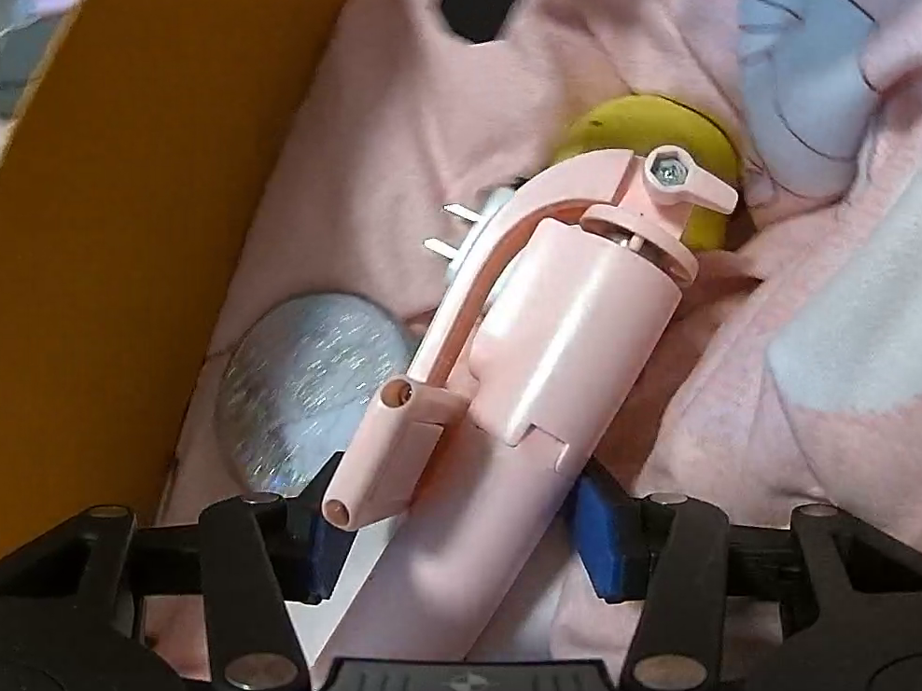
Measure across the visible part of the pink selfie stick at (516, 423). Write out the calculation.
Real size ≈ 3.9 cm
Endpoints: (413, 361), (584, 464)
Size in the image = √((584 − 413)² + (464 − 361)²) = 200 px
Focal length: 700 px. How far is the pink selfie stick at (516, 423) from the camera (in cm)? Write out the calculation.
Depth = focal length × real size ÷ size in the image = 700 × 3.9 ÷ 200 = 13.7 cm
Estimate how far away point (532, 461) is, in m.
0.126
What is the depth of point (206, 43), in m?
0.174
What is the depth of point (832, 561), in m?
0.076
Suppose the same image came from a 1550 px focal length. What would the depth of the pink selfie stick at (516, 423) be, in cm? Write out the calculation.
Depth = focal length × real size ÷ size in the image = 1550 × 3.9 ÷ 200 = 30.2 cm
